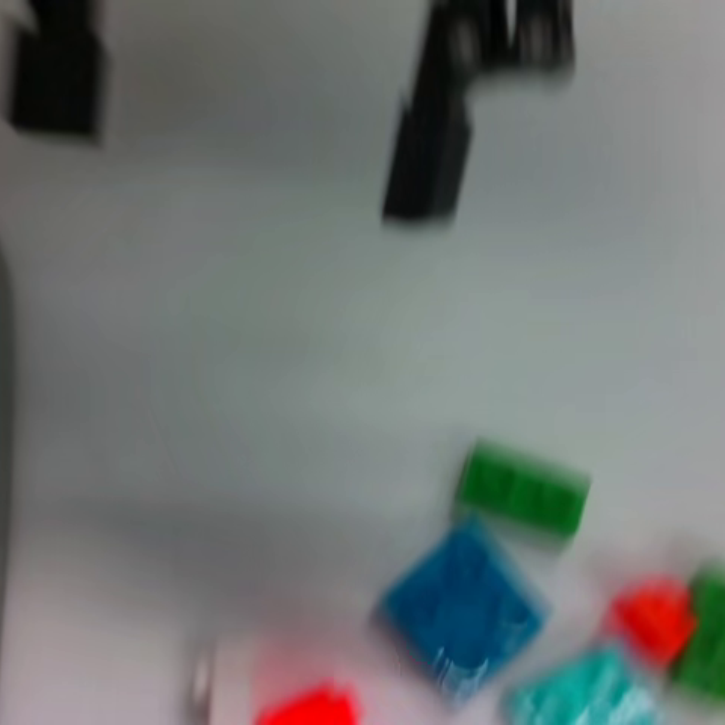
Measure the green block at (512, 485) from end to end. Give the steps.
Actual span ≈ 3.2 cm
Edges: (463, 470), (582, 507)
Span in pixels = √((582 - 463)² + (507 - 470)²) = 125 px
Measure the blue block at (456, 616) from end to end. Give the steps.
Actual span ≈ 3.6 cm
Edges: (411, 653), (516, 569)
Span in pixels = √((516 - 411)² + (653 - 569)²) = 134 px
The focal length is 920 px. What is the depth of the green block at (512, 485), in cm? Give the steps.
Depth = focal length · actual span / span in pixels = 920 · 3.2 / 125 = 23.6 cm
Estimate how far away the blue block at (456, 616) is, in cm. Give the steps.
Depth = focal length · actual span / span in pixels = 920 · 3.6 / 134 = 24.7 cm
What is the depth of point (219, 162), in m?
0.274
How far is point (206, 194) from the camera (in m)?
0.271
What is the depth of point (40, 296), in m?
0.260
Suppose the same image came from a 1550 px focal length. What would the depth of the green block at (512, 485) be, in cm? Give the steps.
Depth = focal length · actual span / span in pixels = 1550 · 3.2 / 125 = 39.7 cm
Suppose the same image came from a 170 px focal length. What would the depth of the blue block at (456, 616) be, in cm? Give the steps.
Depth = focal length · actual span / span in pixels = 170 · 3.6 / 134 = 4.6 cm
